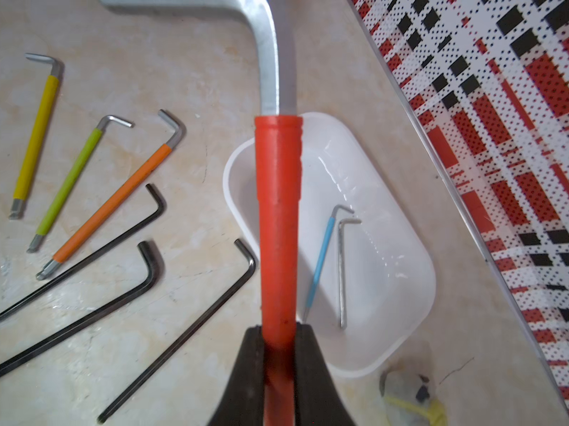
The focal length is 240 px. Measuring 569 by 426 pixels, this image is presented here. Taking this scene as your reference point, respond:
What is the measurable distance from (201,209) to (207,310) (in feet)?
0.36

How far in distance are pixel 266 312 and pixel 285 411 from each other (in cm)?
3.2

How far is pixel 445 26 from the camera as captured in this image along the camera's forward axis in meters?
0.35

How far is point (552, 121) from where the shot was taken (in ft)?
0.96

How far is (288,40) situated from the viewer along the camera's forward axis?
2.58 inches

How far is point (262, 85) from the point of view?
67 millimetres

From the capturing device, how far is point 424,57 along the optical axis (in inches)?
15.27

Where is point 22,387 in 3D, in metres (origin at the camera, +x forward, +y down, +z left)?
(0.214, 0.153, 0.246)

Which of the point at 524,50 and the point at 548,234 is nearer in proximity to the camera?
the point at 524,50

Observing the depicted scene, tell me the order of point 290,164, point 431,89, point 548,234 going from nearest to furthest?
point 290,164 → point 548,234 → point 431,89

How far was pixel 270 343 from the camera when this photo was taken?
0.255 feet

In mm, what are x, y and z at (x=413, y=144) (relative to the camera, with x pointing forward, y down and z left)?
(406, -106, -213)

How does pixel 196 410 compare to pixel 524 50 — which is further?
pixel 524 50

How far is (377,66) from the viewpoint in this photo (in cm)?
42.6

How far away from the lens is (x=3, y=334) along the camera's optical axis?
218 millimetres

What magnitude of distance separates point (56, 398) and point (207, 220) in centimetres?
21.0

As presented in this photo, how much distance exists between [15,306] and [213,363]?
0.663 feet
